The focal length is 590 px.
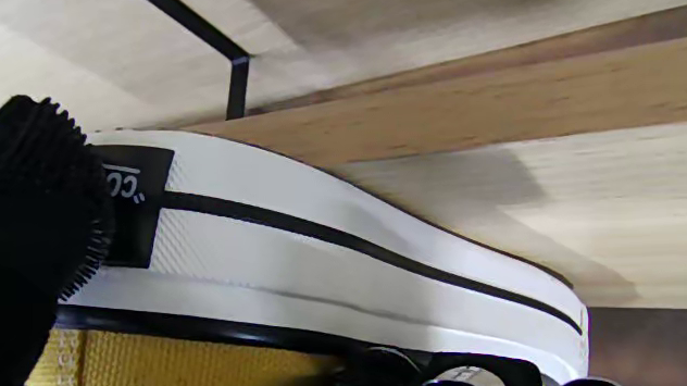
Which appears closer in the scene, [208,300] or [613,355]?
[208,300]

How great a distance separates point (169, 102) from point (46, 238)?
1.502 ft

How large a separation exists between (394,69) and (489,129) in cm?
32.0

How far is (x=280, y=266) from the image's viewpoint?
0.108 m

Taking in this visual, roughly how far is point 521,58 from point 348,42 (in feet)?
0.344

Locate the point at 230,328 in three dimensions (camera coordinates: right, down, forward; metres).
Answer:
(-0.020, 0.024, 0.101)

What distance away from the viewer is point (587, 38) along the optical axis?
1.148 feet

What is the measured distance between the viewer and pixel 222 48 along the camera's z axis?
406 millimetres

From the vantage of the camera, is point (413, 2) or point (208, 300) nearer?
point (208, 300)

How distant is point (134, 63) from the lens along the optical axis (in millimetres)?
439

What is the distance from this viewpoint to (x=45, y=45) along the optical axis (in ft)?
1.396

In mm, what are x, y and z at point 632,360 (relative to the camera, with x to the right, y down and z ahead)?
(143, 83, 294)

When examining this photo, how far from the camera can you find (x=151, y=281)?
0.320 ft

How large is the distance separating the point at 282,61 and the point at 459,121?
0.330 meters

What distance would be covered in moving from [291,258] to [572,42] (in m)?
0.298

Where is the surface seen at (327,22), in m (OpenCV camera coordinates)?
(-0.010, -0.099, 0.368)

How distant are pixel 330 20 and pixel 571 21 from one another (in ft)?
0.437

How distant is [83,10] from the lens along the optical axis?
377 mm

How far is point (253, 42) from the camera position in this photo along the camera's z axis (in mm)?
396

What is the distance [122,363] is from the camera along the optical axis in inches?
3.77
